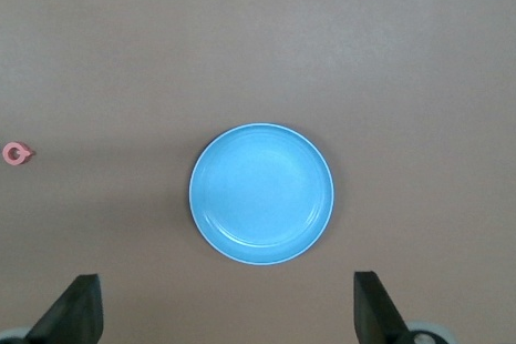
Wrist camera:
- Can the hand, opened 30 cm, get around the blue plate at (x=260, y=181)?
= yes
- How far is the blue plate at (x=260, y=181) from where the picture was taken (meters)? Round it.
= 0.60
